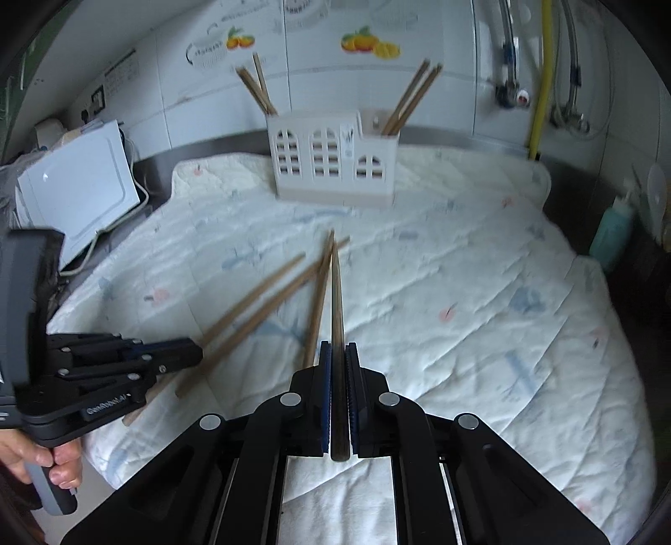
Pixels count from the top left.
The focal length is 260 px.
Question: State how much farther from the camera the point at (293, 73) is than the point at (228, 408). No need to be exact.
Answer: 192 millimeters

Question: What distance separates the white utensil holder near (336, 162) from the camera? No need to be exact.
Answer: 332 millimeters

Question: What's the depth of the point at (508, 116) in this frame? No need to be exact.
Answer: 305 millimeters

Question: Let me know the depth of the point at (381, 231). No need to be exact.
Answer: 312 millimeters

